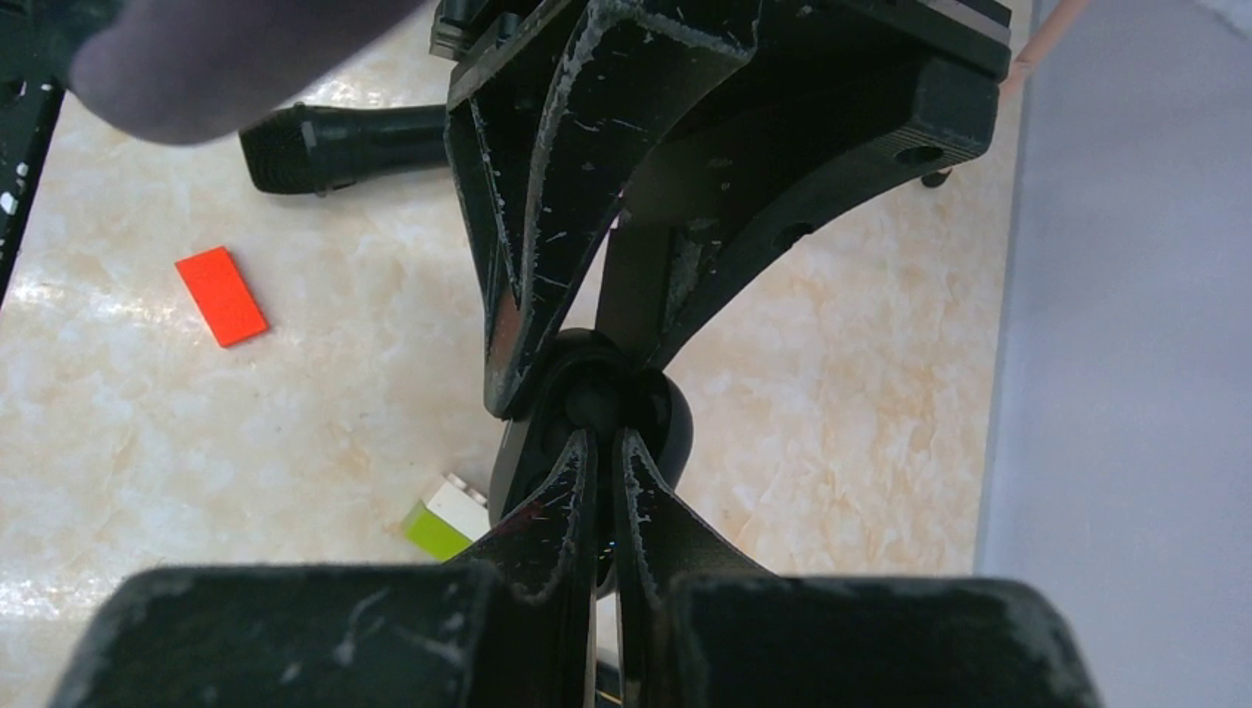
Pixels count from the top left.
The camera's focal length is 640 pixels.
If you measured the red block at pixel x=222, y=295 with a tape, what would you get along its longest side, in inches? From one end to the other, the red block at pixel x=222, y=295 is roughly 2 inches.
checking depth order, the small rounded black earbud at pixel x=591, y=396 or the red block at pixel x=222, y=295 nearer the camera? Between the small rounded black earbud at pixel x=591, y=396 and the red block at pixel x=222, y=295, the one more in the foreground is the small rounded black earbud.
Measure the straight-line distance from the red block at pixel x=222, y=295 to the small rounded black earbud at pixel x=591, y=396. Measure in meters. The red block at pixel x=222, y=295 and the small rounded black earbud at pixel x=591, y=396 sit about 0.28 meters from each other.
